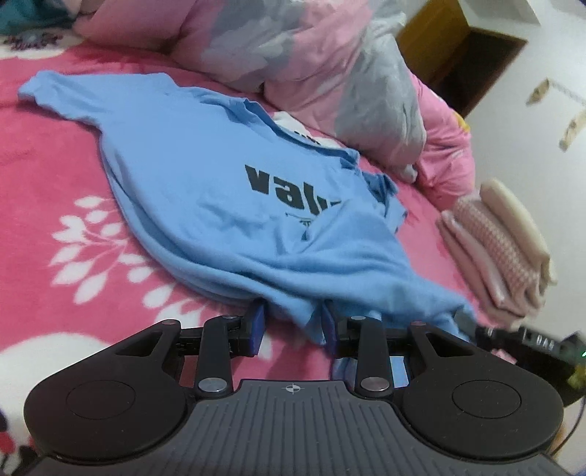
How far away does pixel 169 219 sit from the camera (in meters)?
0.150

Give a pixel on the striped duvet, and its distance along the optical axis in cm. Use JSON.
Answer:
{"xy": [293, 55], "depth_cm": 36.9}

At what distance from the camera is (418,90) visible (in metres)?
0.597

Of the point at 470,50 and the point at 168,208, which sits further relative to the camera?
the point at 470,50

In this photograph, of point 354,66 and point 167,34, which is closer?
point 167,34

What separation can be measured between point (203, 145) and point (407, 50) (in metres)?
2.329

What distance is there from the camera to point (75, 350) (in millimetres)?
83

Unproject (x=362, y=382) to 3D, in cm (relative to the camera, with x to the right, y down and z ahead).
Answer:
(1.7, 3.6, 6.2)

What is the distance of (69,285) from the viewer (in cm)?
9.9

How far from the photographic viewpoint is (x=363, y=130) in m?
0.531

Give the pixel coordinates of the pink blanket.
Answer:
(55, 183)

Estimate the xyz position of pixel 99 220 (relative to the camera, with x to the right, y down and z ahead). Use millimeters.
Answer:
(-117, -11, 134)

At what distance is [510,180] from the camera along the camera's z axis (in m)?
1.258

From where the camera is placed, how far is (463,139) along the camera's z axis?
0.683 m

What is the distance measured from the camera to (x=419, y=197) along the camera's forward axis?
0.710 m

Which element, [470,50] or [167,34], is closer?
[167,34]

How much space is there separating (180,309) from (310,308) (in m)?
0.070

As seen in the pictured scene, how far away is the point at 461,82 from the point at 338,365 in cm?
263.7

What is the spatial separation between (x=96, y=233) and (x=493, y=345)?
0.984ft
